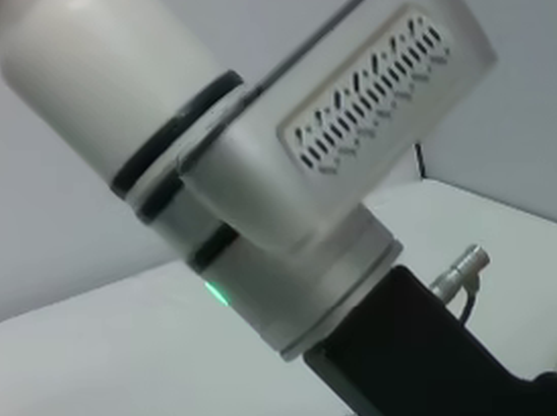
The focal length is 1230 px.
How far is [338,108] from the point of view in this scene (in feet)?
1.14

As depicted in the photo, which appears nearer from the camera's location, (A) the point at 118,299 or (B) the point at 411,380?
(B) the point at 411,380

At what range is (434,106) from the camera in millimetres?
353

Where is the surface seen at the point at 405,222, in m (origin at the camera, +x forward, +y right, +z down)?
(0.963, 0.099, 0.011)

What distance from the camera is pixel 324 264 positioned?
15.50 inches

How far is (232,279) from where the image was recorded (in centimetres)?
40.0

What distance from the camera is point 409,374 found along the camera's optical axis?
0.40 m

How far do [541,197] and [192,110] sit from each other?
557mm

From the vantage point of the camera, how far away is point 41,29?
393mm

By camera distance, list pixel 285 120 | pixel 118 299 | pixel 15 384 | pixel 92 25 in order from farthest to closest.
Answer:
pixel 118 299, pixel 15 384, pixel 92 25, pixel 285 120

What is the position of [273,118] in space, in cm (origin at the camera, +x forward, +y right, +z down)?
(34.4, -0.1, -2.5)

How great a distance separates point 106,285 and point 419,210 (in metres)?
0.25

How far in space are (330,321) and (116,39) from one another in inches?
4.35

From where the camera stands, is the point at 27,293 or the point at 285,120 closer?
the point at 285,120

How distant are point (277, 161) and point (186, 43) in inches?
3.14

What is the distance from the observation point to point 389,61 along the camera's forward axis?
1.146ft

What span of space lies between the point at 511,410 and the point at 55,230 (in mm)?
612

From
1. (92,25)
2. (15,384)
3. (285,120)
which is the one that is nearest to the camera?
(285,120)

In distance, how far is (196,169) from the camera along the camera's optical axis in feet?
1.15

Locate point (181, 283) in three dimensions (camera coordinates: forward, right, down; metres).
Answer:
(0.940, -0.073, 0.057)

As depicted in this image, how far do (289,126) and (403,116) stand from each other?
3.3cm

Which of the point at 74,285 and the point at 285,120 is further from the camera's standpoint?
the point at 74,285

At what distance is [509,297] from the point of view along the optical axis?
78.4 cm
